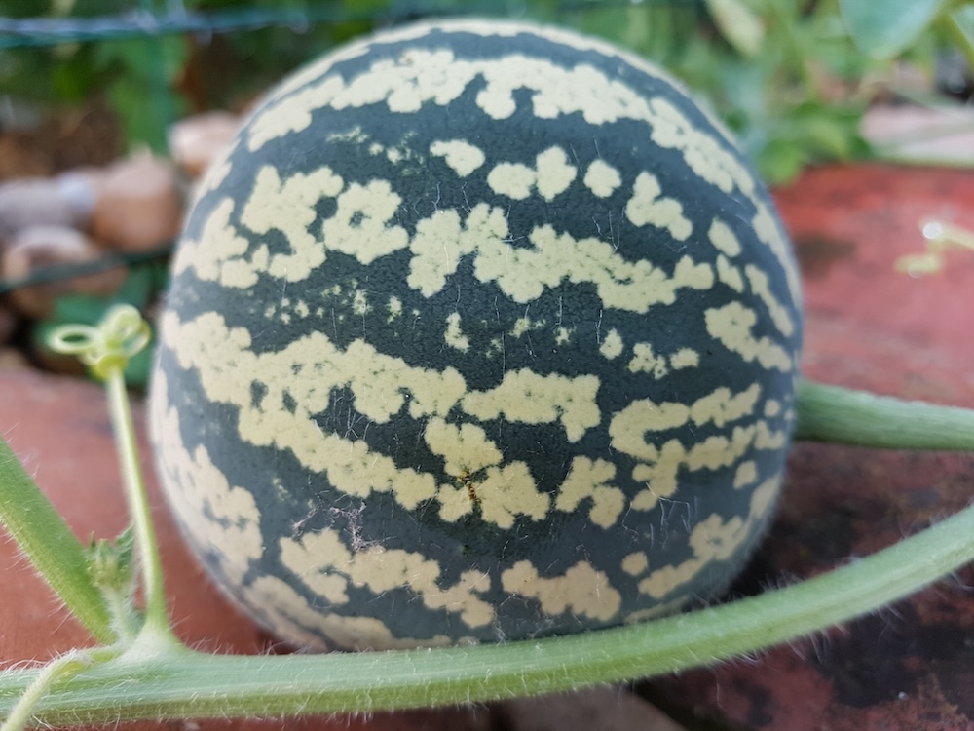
1. When you look at this picture and think about how far things are from the camera, which would you say is nearer, the rock at 138,205 or the watermelon at 476,346?
the watermelon
2. Quick one: the green tendril at 104,340 nearer the lens than pixel 315,438? Write 1 for yes and 0 for no.
0
3. What is the distance between the camera and pixel 669,492?
187 mm
4. Looking at this photo, what's the depth of pixel 438,409?
178 mm
5. How far away from the viewer does pixel 755,353 sit?
195 mm
